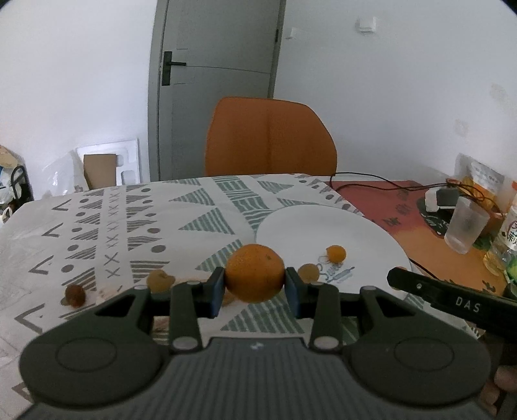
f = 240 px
(1) If the two objects switched spots, which would shift right in the camera's view, the large orange at (x=254, y=273) or the brown fruit at (x=74, y=292)?
(A) the brown fruit
(B) the large orange
Solution: (A)
(2) Looking at this photo, which side of the large orange at (x=254, y=273) holds the brown fruit at (x=74, y=292), right or left?
(A) right
(B) left
Solution: (B)
